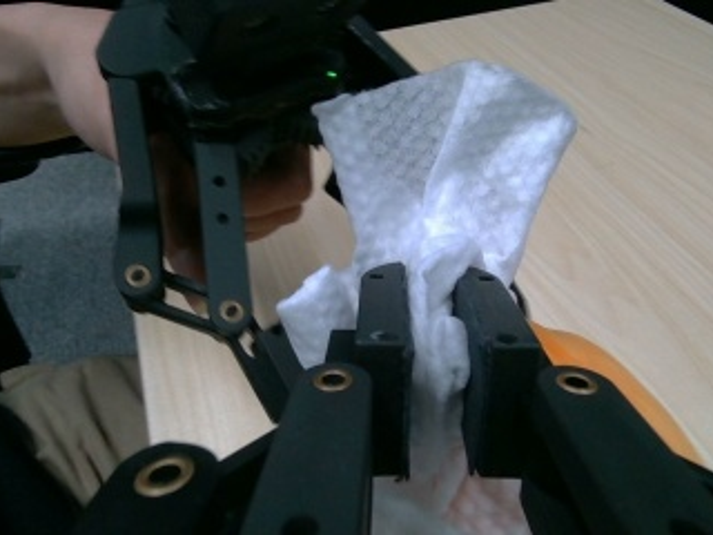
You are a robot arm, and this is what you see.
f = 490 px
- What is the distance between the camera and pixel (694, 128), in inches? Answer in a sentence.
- The camera sees pixel (694, 128) at a depth of 14.5 in.
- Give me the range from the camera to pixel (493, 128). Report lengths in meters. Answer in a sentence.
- The range from the camera to pixel (493, 128) is 0.105 m.
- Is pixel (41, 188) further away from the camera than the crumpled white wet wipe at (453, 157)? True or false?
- True.
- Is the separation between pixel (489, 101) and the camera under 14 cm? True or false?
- True.
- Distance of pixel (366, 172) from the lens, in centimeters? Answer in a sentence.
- The distance from the camera to pixel (366, 172) is 11.2 cm.
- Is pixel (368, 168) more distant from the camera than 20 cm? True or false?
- False.
